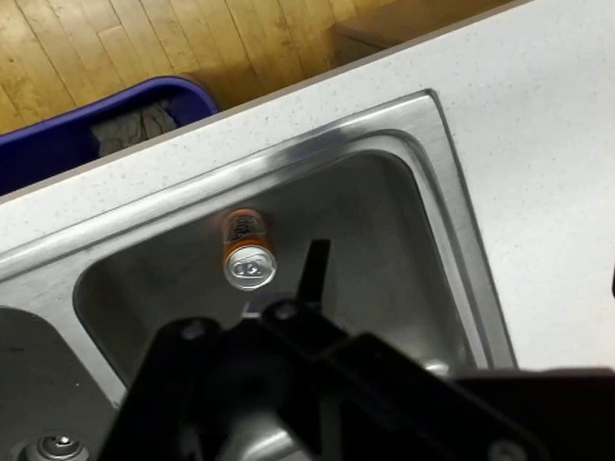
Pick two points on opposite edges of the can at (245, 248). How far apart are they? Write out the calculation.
Physical size ≈ 4.9 cm
Endpoints: (222, 255), (268, 242)
Size in the image = √((268 - 222)² + (255 - 242)²) = 48 px
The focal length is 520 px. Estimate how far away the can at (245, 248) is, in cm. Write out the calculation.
Distance = focal length × physical size / size in the image = 520 × 4.9 / 48 = 53.1 cm
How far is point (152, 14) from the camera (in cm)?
120.5
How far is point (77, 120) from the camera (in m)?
0.83
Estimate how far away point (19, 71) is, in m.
1.18
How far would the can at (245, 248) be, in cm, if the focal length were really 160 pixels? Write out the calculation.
Distance = focal length × physical size / size in the image = 160 × 4.9 / 48 = 16.3 cm
